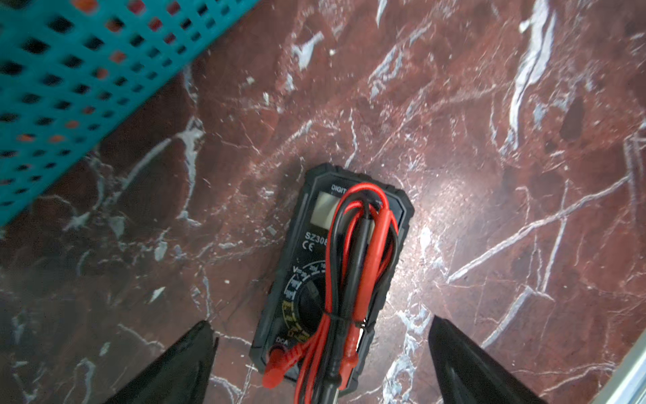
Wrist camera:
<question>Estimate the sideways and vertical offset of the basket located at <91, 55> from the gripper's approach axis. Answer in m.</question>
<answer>Left: 0.095 meters / up: 0.096 meters.</answer>
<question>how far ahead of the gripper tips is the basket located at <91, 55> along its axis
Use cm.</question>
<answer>Approximately 4.5 centimeters.</answer>
